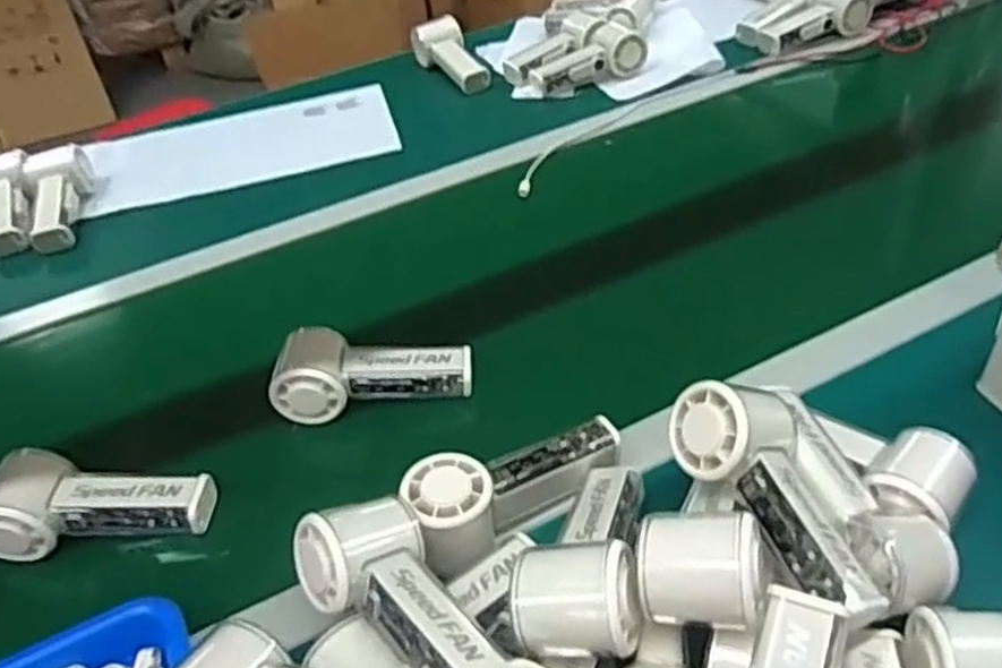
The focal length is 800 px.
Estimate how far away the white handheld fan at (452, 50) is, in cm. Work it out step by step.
Endpoints: (425, 22), (473, 94)
Actual size: about 11.9 cm
Apparent size = sqrt((473 - 425)^2 + (94 - 22)^2) = 87 px
Depth = focal length * actual size / apparent size = 800 * 11.9 / 87 = 109.4 cm
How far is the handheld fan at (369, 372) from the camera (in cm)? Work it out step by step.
Endpoints: (270, 376), (472, 376)
Actual size: about 16.1 cm
Apparent size = 472 - 270 = 202 px
Depth = focal length * actual size / apparent size = 800 * 16.1 / 202 = 63.8 cm
